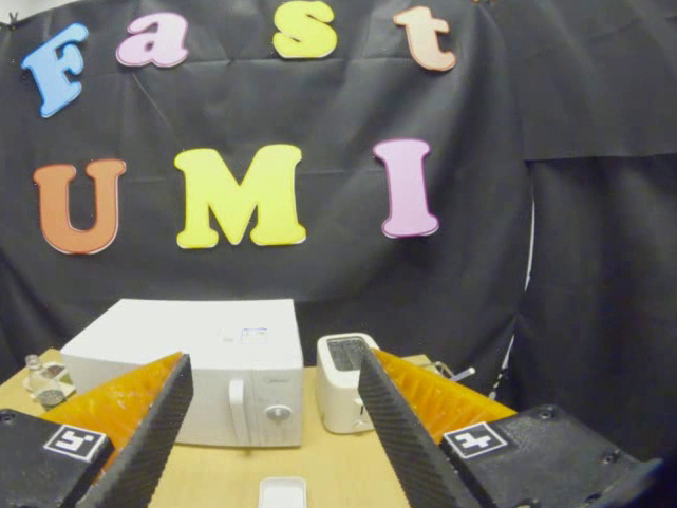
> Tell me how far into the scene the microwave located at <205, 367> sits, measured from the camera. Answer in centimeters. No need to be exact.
45 centimeters
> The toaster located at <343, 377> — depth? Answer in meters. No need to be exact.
0.57 meters
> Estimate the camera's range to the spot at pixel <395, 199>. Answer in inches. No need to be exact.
36 inches
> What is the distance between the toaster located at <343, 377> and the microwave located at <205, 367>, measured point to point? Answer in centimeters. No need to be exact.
25 centimeters
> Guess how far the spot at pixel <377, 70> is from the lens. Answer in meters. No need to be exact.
0.85 meters
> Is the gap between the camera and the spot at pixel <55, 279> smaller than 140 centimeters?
yes
